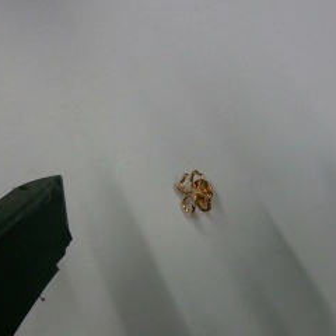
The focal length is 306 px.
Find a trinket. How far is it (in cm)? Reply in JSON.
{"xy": [193, 192], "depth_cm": 12.9}
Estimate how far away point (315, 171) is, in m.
0.14
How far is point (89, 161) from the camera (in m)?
0.14
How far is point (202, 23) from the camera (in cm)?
16.8
